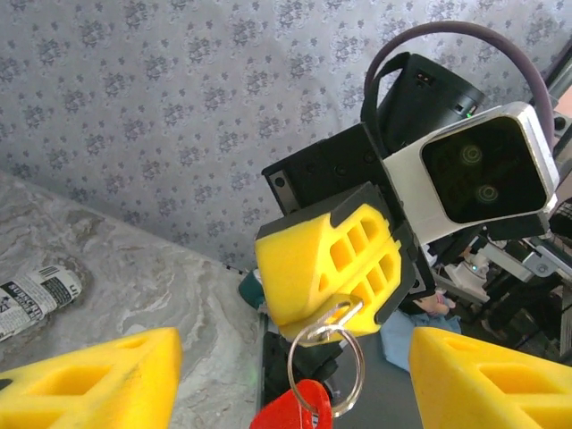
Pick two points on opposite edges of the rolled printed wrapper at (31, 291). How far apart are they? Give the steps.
True span ≈ 6.2 cm
Edge pixels: (24, 275), (43, 317)
Apparent span = sqrt((43 - 24)^2 + (317 - 275)^2) = 46 px
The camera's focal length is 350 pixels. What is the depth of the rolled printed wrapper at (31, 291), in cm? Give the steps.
Distance = focal length * true span / apparent span = 350 * 6.2 / 46 = 47.2 cm
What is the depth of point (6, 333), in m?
0.41
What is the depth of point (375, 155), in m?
0.17
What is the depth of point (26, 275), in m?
0.46
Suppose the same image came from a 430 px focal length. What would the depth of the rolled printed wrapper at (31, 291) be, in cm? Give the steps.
Distance = focal length * true span / apparent span = 430 * 6.2 / 46 = 58.0 cm
